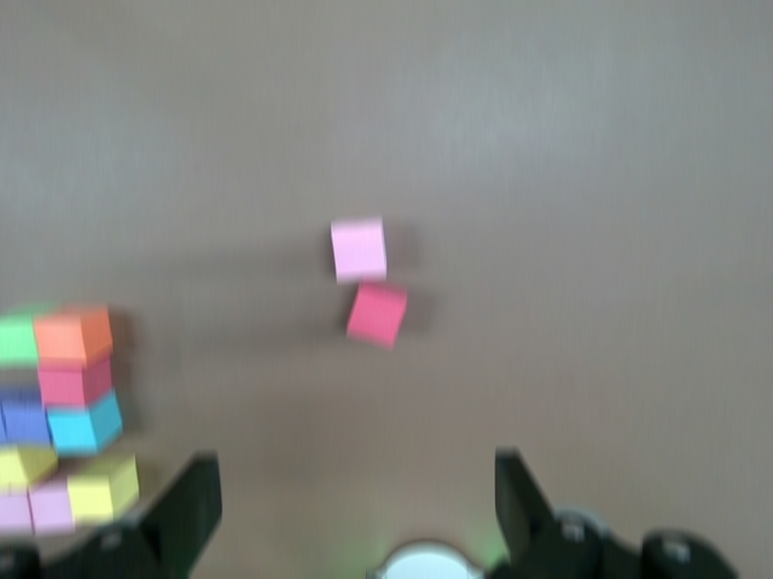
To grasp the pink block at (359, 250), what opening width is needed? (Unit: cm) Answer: 6.1
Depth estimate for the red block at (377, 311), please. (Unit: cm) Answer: 56.9
